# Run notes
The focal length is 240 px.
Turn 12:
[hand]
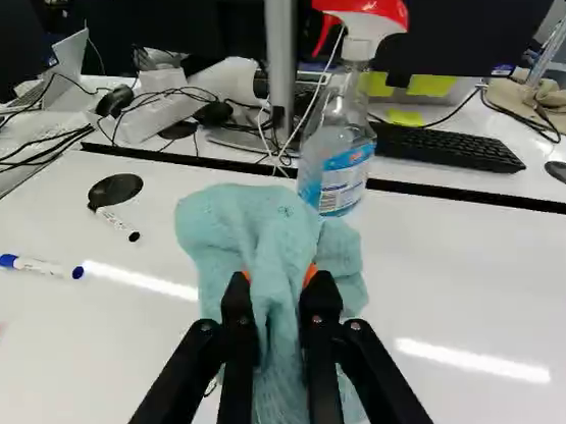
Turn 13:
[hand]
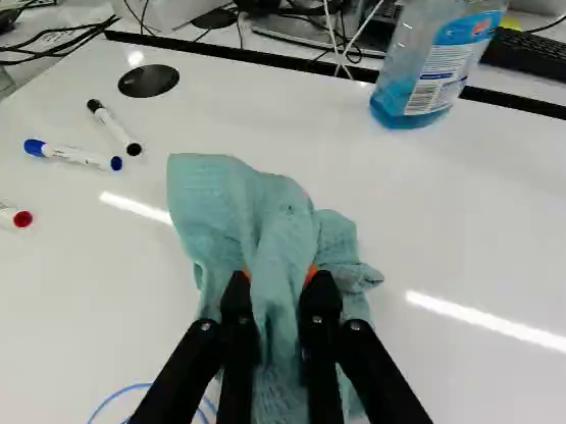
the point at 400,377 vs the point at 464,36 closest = the point at 400,377
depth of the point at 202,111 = 0.330 meters
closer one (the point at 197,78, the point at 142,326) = the point at 142,326
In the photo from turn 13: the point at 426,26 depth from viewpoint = 0.233 meters
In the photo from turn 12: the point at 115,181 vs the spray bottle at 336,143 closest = the spray bottle at 336,143
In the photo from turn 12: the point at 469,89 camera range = 0.607 meters
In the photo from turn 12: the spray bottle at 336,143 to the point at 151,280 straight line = 0.289 meters
